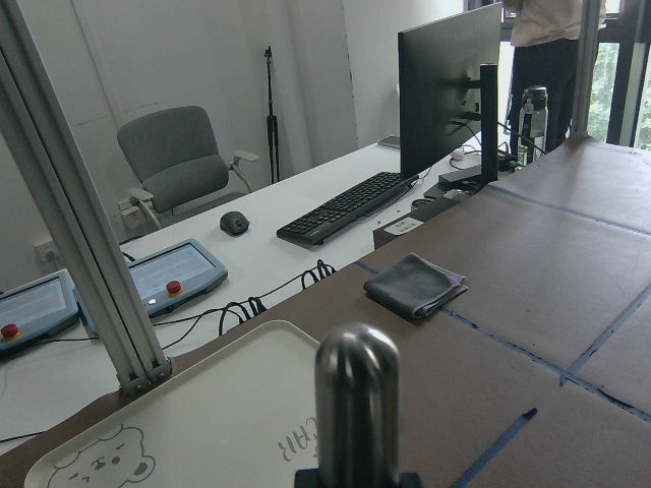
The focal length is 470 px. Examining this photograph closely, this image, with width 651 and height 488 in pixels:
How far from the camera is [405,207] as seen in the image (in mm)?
1264

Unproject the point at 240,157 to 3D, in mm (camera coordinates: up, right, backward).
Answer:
(440, -419, -2318)

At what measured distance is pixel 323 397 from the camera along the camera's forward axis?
0.401 feet

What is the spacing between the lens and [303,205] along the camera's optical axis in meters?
1.369

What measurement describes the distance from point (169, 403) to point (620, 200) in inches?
35.47

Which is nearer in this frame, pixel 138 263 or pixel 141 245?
pixel 138 263

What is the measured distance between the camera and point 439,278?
0.764m

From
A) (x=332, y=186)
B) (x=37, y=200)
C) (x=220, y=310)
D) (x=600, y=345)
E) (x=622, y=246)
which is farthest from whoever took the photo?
(x=332, y=186)

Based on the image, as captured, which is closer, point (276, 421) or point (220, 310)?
point (276, 421)

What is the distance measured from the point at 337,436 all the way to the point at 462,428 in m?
0.469

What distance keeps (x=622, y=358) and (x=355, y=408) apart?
1.985 ft

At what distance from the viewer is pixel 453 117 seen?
1154 millimetres

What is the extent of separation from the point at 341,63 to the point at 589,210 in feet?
5.478

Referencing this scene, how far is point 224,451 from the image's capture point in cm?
54.4

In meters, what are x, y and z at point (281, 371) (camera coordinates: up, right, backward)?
(-0.170, -0.061, -0.644)

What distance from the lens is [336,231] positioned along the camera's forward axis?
3.913 feet

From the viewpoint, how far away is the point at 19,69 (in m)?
0.448

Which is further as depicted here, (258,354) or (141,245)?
(141,245)

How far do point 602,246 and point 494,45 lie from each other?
664 millimetres

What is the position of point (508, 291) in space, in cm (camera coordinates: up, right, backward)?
(-6.9, 28.3, -73.6)

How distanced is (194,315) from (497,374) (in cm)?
60.5

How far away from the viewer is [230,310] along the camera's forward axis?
2.878 feet

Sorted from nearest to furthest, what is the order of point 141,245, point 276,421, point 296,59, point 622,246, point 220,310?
point 276,421, point 622,246, point 220,310, point 141,245, point 296,59
